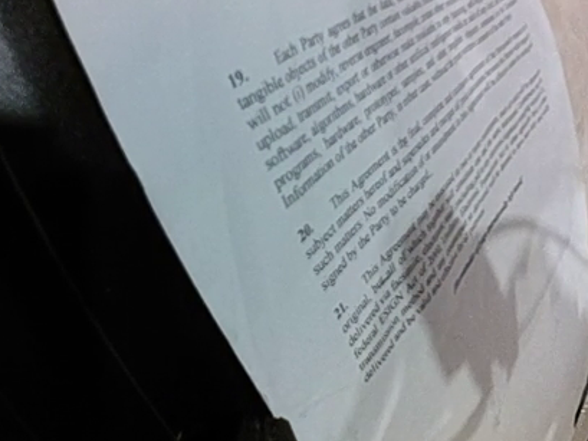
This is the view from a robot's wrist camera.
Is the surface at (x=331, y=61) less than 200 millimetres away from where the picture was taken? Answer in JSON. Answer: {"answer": true}
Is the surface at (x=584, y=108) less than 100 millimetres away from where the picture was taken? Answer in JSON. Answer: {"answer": false}
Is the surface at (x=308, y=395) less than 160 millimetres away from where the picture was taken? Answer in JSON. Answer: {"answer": true}
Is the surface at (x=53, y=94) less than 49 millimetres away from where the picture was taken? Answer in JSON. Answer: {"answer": false}
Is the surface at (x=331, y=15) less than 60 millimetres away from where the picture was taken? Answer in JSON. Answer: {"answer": false}
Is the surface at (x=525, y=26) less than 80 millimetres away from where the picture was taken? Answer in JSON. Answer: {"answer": false}
